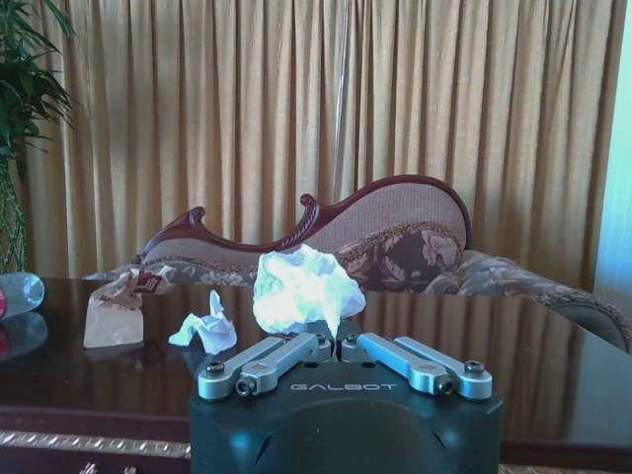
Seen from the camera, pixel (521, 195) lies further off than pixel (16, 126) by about 0.6 meters.
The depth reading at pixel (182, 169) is 2.5 meters.
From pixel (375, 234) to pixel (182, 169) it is 1.5 meters.
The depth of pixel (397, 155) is 2.5 meters.
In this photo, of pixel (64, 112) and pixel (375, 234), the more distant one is pixel (64, 112).
